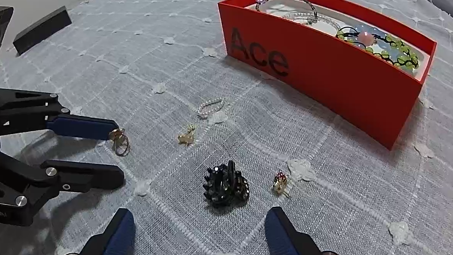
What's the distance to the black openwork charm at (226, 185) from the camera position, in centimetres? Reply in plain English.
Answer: The camera is separated from the black openwork charm at (226, 185) by 12.2cm.
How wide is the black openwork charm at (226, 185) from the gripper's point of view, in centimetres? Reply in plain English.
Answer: The black openwork charm at (226, 185) is approximately 2.3cm in width.
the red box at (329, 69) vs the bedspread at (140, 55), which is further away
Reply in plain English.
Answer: Looking at the red box at (329, 69) and the bedspread at (140, 55), the one further back is the bedspread.
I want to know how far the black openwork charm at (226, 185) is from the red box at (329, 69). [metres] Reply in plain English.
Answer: distance from the black openwork charm at (226, 185) to the red box at (329, 69) is roughly 0.103m
